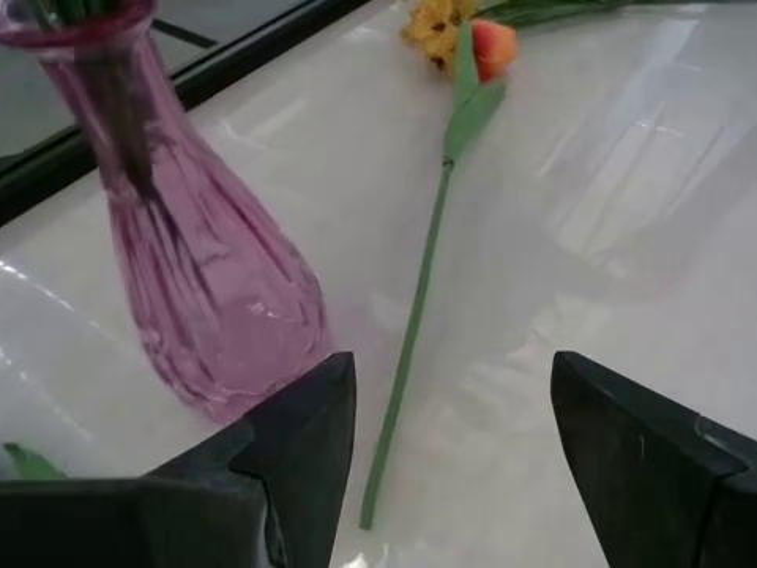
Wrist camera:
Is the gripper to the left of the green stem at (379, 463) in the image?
No.

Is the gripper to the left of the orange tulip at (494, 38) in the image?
Yes.

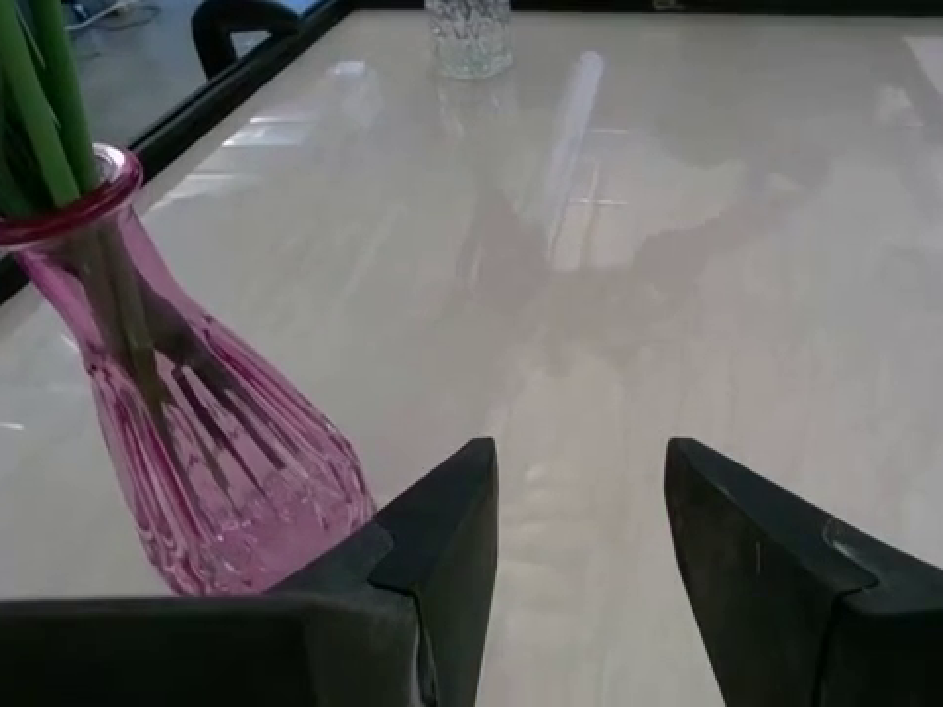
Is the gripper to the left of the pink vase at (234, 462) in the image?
No.

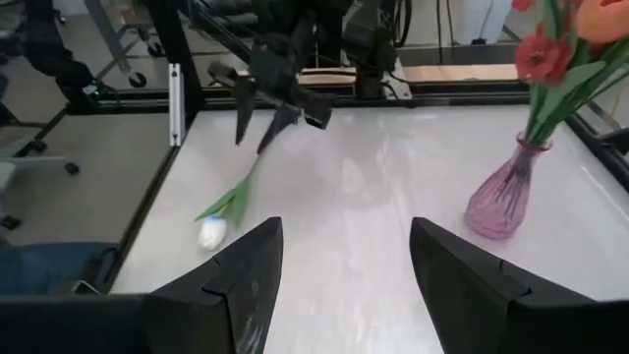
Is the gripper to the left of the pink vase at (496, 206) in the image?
Yes.

